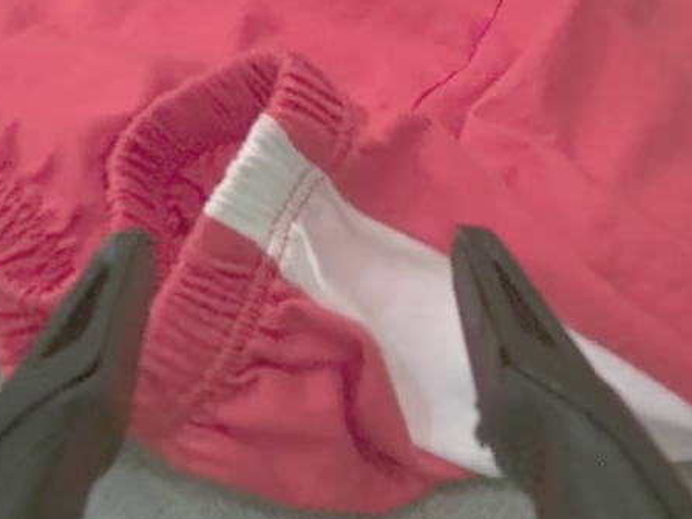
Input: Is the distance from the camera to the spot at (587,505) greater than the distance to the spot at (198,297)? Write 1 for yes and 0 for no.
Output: 0
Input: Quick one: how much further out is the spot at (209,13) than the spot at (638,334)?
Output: Roughly 56 mm.
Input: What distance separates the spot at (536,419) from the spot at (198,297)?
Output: Roughly 65 mm.
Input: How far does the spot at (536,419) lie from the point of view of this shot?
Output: Roughly 84 mm.
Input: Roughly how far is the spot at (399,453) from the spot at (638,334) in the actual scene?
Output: Roughly 50 mm.
